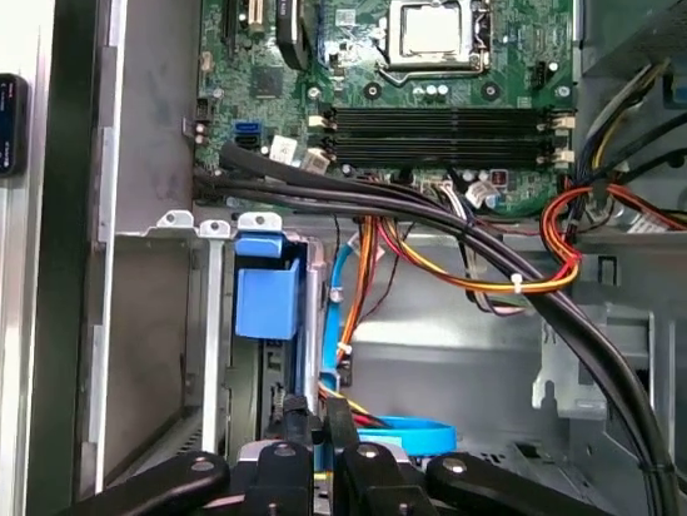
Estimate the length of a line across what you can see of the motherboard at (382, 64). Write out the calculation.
Physical size ≈ 24.5 cm
Edge pixels: (199, 64), (572, 64)
Apparent size = 572 - 199 = 373 px
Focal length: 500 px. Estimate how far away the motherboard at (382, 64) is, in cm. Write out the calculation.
Depth = focal length × physical size / apparent size = 500 × 24.5 / 373 = 32.8 cm
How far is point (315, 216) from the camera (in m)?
0.339
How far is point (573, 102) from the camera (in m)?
0.318
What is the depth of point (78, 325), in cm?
18.3
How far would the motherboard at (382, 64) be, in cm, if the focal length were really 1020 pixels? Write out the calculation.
Depth = focal length × physical size / apparent size = 1020 × 24.5 / 373 = 67.0 cm
